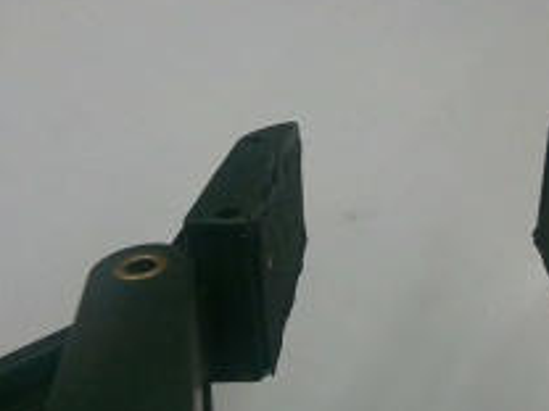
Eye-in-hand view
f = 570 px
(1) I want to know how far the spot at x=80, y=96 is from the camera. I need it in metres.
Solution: 0.275
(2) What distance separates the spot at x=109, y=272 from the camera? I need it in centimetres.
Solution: 8.1
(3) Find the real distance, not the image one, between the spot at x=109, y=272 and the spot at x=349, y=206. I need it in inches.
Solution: 5.5
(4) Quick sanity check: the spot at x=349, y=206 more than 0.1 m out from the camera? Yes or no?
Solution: Yes
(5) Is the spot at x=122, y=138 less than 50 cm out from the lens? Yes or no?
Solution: Yes
